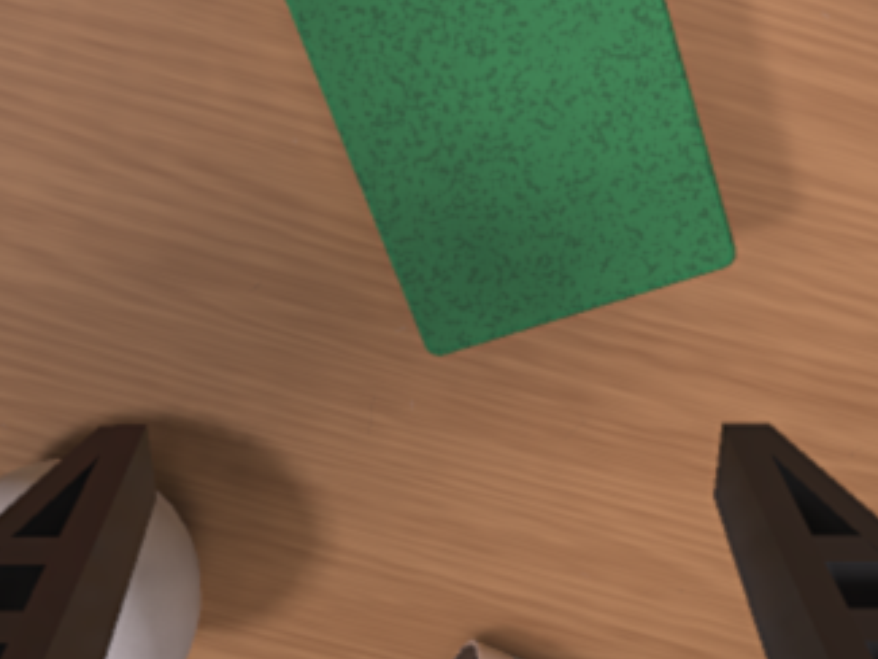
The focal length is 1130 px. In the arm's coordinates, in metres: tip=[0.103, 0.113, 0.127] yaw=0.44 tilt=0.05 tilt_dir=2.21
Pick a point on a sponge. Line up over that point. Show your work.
Sponge: pixel (498, 55)
Spot straight below the gripper: (438, 129)
Offset right in the picture ≈ 0.012 m
Offset up in the picture ≈ 0.015 m
Picture right, in the arm's axes = (cos(yaw), sin(yaw)) = (cos(0.44), sin(0.44)) = (0.905, 0.426)
Picture up, in the arm's axes = (-sin(yaw), cos(yaw)) = (-0.426, 0.905)
Move = offset right × picture right + offset up × picture up = 0.012 × (0.905, 0.426) + 0.015 × (-0.426, 0.905) = (0.004, 0.019) m
Target = tip + move = (0.103, 0.113) + (0.004, 0.019) = (0.107, 0.132) m
Distance to move = √(0.004² + 0.019²) = 0.019 m
Lined up before the move (within 0.02 m)? 0.019 < 0.02, so yes
